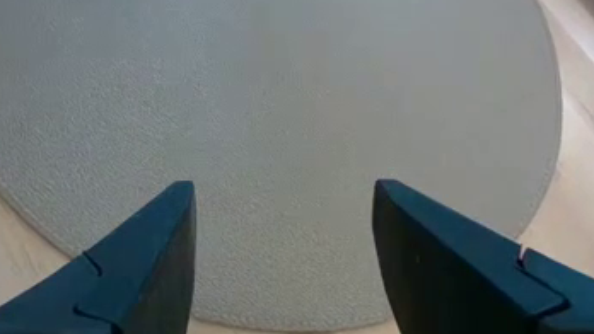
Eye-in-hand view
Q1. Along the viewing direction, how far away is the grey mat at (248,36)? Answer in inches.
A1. The camera is 12 in from the grey mat at (248,36).

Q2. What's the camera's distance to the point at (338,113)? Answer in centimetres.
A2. About 31 cm.

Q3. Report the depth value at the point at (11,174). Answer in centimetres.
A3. It's roughly 24 cm from the lens.

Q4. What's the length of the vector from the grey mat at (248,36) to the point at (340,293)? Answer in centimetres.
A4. Estimated: 14 cm.

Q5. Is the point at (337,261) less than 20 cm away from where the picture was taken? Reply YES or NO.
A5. NO.

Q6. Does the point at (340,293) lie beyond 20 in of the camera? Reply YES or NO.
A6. NO.

